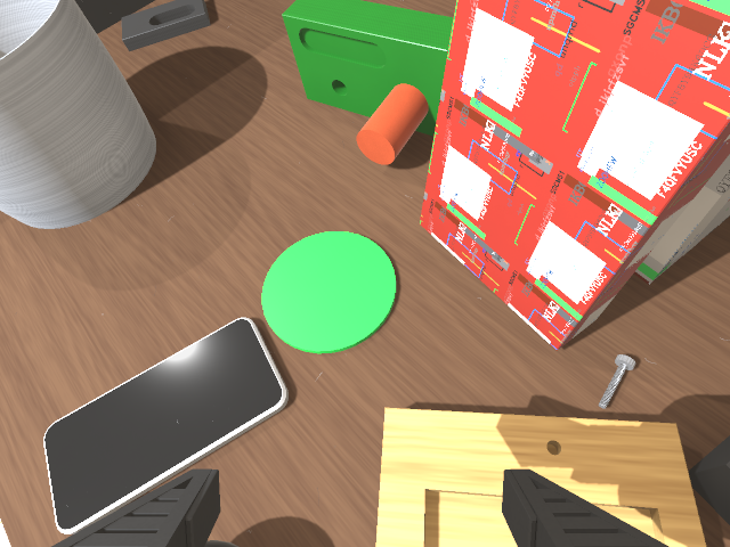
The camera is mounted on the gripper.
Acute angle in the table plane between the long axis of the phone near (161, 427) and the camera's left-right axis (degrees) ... 30°
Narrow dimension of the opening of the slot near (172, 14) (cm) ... 2.3 centimeters
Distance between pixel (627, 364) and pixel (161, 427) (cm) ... 26.6 centimeters
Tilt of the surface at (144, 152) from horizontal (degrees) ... 82°
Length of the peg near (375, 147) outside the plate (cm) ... 5.2 centimeters
